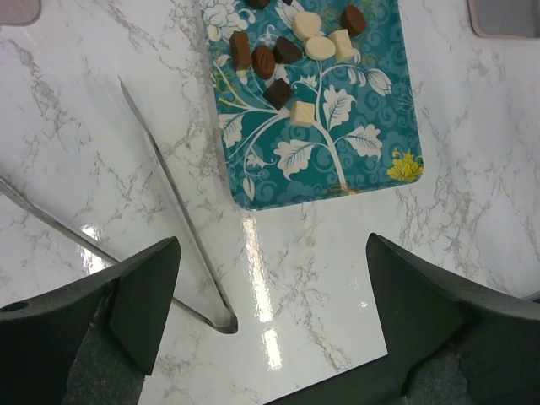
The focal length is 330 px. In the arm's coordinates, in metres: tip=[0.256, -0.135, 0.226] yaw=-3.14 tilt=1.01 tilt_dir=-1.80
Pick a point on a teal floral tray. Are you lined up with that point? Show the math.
Teal floral tray: at (360, 147)
Where the gripper would land if it went straight down: (202, 239)
Gap right in the image ≈ 0.195 m
Gap up in the image ≈ 0.116 m
Image right, in the arm's axes = (cos(yaw), sin(yaw)) = (cos(-3.14), sin(-3.14)) = (-1.000, -0.002)
Image up, in the arm's axes = (-sin(yaw), cos(yaw)) = (0.002, -1.000)
Move = gap right * image right + gap up * image up = 0.195 * (-1.000, -0.002) + 0.116 * (0.002, -1.000) = (-0.195, -0.116) m
New position = tip + move = (0.256, -0.135) + (-0.195, -0.116) = (0.061, -0.251) m
Distance to move = sqrt((-0.195)^2 + (-0.116)^2) = 0.227 m
Lined up (within 0.02 m)? 0.227 >= 0.02, so no
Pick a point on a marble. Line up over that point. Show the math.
Marble: at (291, 265)
Where the gripper would land if it went straight down: (202, 239)
Gap right in the image ≈ 0.104 m
Gap up in the image ≈ -0.030 m
Image right, in the arm's axes = (cos(yaw), sin(yaw)) = (cos(-3.14), sin(-3.14)) = (-1.000, -0.002)
Image up, in the arm's axes = (-sin(yaw), cos(yaw)) = (0.002, -1.000)
Move = gap right * image right + gap up * image up = 0.104 * (-1.000, -0.002) + (-0.030) * (0.002, -1.000) = (-0.104, 0.030) m
New position = tip + move = (0.256, -0.135) + (-0.104, 0.030) = (0.152, -0.105) m
Distance to move = sqrt((-0.104)^2 + 0.030^2) = 0.108 m
Lined up already (within 0.02 m)? 0.108 >= 0.02, so no
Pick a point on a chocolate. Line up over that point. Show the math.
Chocolate: at (280, 92)
Where the gripper would land if it went straight down: (202, 239)
Gap right in the image ≈ 0.079 m
Gap up in the image ≈ 0.163 m
Image right, in the arm's axes = (cos(yaw), sin(yaw)) = (cos(-3.14), sin(-3.14)) = (-1.000, -0.002)
Image up, in the arm's axes = (-sin(yaw), cos(yaw)) = (0.002, -1.000)
Move = gap right * image right + gap up * image up = 0.079 * (-1.000, -0.002) + 0.163 * (0.002, -1.000) = (-0.079, -0.163) m
New position = tip + move = (0.256, -0.135) + (-0.079, -0.163) = (0.177, -0.298) m
Distance to move = sqrt((-0.079)^2 + (-0.163)^2) = 0.181 m
Lined up already (within 0.02 m)? 0.181 >= 0.02, so no
